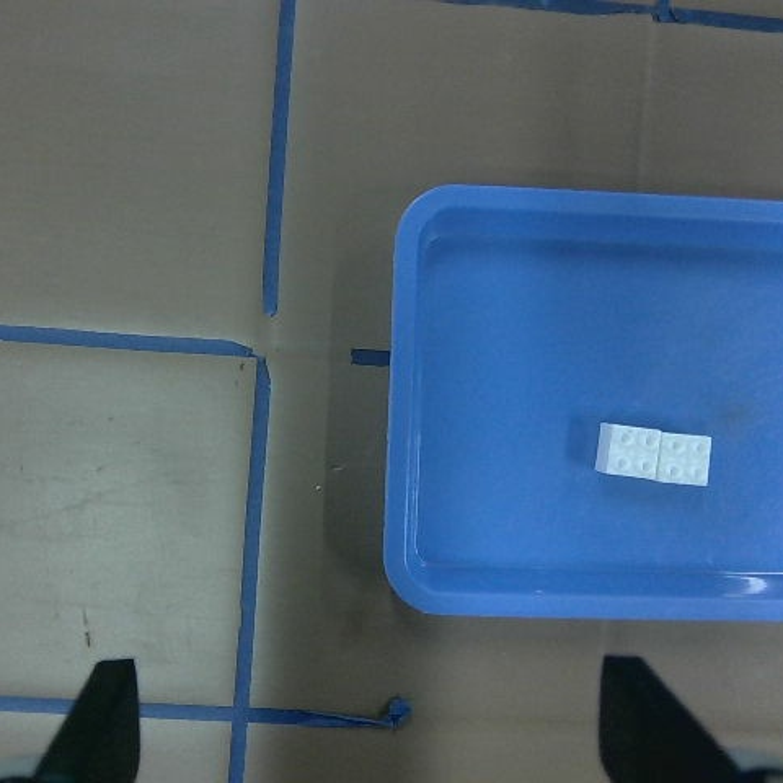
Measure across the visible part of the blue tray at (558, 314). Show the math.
Actual size ≈ 26.6 cm
Edge pixels: (607, 617), (615, 195)
Apparent size = √((615 - 607)² + (617 - 195)²) = 422 px
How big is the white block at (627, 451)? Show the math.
Actual size ≈ 3.7 cm
Edge pixels: (597, 447), (657, 455)
Apparent size = √((657 - 597)² + (455 - 447)²) = 61 px
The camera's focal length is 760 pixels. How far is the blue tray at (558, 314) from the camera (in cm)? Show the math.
Distance = focal length · actual size / apparent size = 760 · 26.6 / 422 = 47.9 cm
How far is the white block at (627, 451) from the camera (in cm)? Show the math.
Distance = focal length · actual size / apparent size = 760 · 3.7 / 61 = 46.1 cm
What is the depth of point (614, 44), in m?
0.505
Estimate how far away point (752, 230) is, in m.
0.491
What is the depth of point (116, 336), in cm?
49.6
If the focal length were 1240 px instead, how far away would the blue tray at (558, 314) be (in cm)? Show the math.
Distance = focal length · actual size / apparent size = 1240 · 26.6 / 422 = 78.2 cm
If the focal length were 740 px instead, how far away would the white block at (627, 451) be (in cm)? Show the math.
Distance = focal length · actual size / apparent size = 740 · 3.7 / 61 = 44.9 cm
